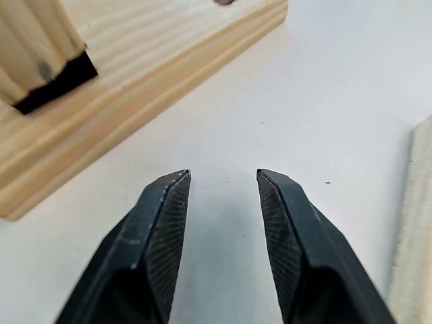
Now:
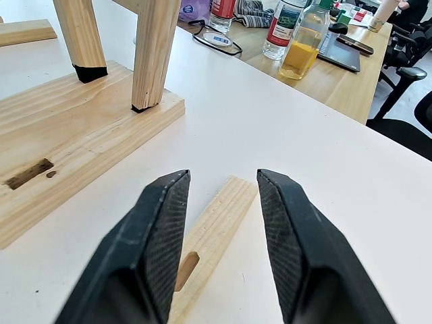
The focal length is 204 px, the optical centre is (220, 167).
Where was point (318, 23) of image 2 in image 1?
out of view
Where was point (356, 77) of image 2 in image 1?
out of view
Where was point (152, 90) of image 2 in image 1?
out of view
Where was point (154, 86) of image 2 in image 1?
out of view
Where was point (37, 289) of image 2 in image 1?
out of view
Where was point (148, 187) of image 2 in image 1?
on the gripper
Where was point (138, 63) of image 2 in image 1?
out of view
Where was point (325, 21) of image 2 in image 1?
out of view
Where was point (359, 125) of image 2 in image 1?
out of view
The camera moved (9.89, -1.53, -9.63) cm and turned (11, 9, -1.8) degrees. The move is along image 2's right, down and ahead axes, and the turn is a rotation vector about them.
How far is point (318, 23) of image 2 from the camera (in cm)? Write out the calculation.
In image 1: out of view, so can't triangulate
Estimated depth ~ 43.8 cm
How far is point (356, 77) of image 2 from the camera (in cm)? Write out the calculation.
In image 1: out of view, so can't triangulate
Estimated depth ~ 62.5 cm
